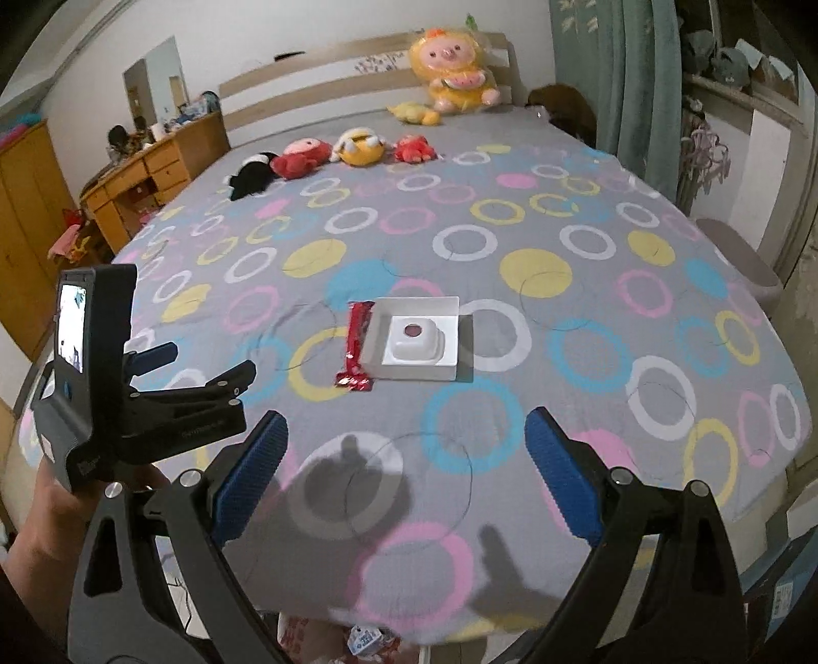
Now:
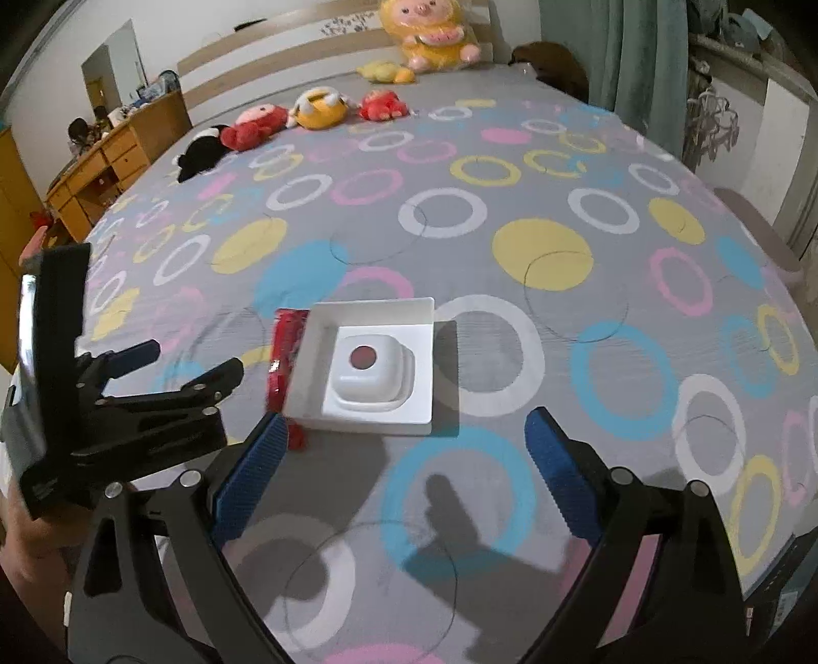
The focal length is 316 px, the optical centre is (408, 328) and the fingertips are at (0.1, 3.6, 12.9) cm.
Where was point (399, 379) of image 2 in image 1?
[435, 346]
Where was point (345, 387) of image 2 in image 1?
[399, 349]
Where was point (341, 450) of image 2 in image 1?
[394, 389]
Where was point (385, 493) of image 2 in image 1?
[423, 415]
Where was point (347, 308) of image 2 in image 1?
[398, 303]
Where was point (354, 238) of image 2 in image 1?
[400, 258]
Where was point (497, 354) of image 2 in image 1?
[499, 335]
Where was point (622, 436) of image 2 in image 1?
[585, 390]
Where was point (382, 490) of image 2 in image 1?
[422, 413]
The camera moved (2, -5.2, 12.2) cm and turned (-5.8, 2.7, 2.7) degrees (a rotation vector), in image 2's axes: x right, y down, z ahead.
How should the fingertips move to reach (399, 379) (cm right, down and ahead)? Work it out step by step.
In image 1: (435, 346)
Lens distortion: small
Without the rotation = (435, 346) rotated by (5.8, -2.7, -2.7) degrees = (420, 313)
Parallax in y = 313 - 379 = -66 px
Pixels from centre = 313 - 328 = -15 px
Depth = (focal length * move down - pixels from centre * move ahead) / parallax = (316 * (-5.2) - (-15) * 12.2) / (-66) = (-1643.2 - (-183)) / (-66) = -1460.2 / (-66) = 22.1 cm
Right of the camera = (x - centre x) * depth / focal length = (399 - 408) * 22.1 / 316 = -0.6 cm
Down from the camera = (y - centre y) * depth / focal length = (379 - 328) * 22.1 / 316 = 3.6 cm
Offset = (right, down, depth) - fingertips = (-0.6, 3.6, 22.1) - (0.1, 3.6, 12.9) = (-0.7, 0.0, 9.2) cm
Between the fingers? no
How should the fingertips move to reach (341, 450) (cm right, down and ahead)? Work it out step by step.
In image 1: (394, 389)
Lens distortion: too large to triangulate
Estimated depth ~ 20.0 cm
Right of the camera ~ -4.6 cm
Down from the camera ~ 8.4 cm
Offset = (right, down, depth) - fingertips = (-4.6, 8.4, 20.0) - (0.1, 3.6, 12.9) = (-4.7, 4.8, 7.1) cm
Between the fingers? no
